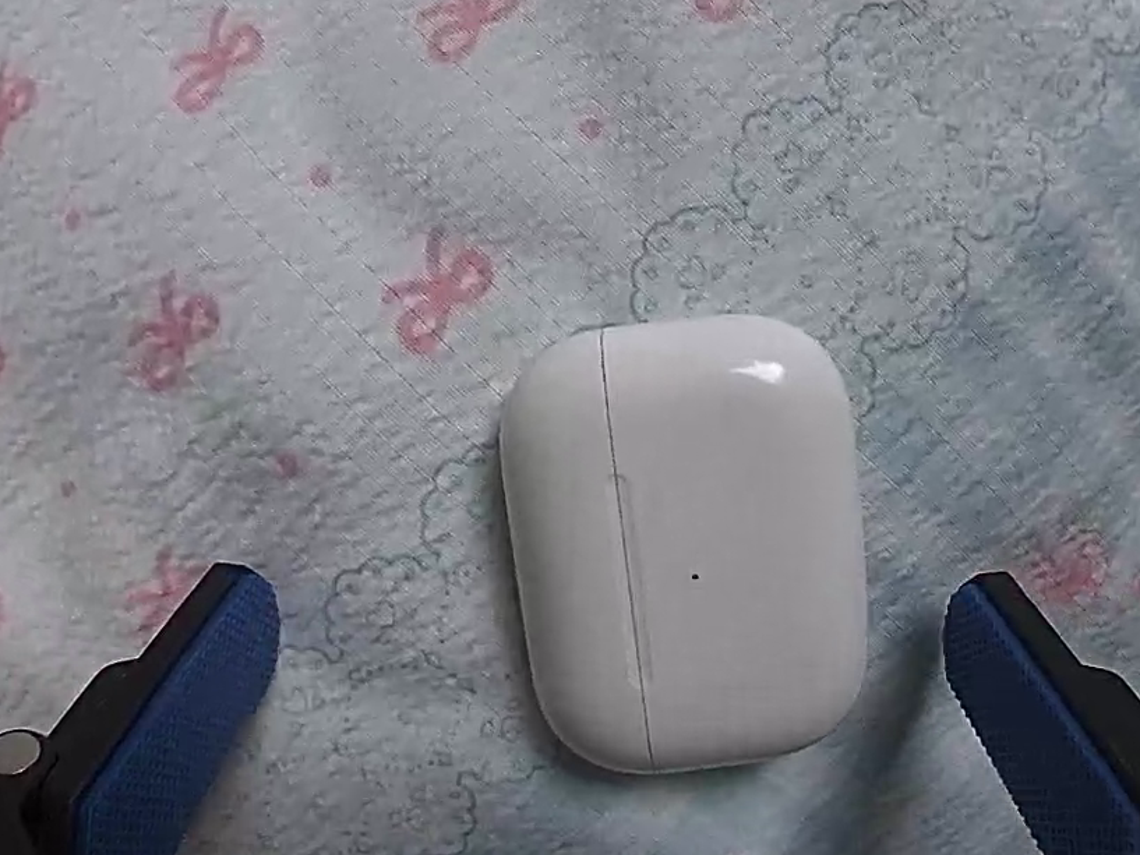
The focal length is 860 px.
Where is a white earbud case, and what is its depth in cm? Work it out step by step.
Location: (685, 539)
Edge pixels: (512, 560), (861, 530)
Apparent size = √((861 − 512)² + (560 − 530)²) = 350 px
Real size ≈ 4.2 cm
Depth = focal length × real size / apparent size = 860 × 4.2 / 350 = 10.3 cm
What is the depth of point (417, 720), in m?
0.108
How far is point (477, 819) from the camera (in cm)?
10.7
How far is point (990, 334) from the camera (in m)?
0.116
